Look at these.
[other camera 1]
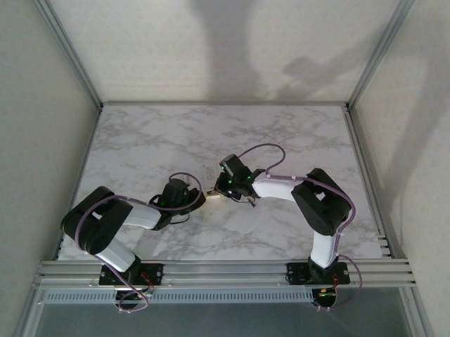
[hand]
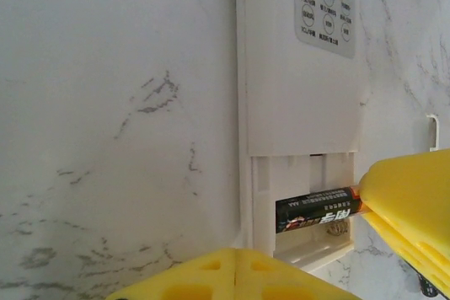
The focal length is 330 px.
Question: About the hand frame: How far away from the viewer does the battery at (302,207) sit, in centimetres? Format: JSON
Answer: {"answer_cm": 10.5}

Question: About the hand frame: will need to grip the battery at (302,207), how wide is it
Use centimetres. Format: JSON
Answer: {"answer_cm": 1.0}

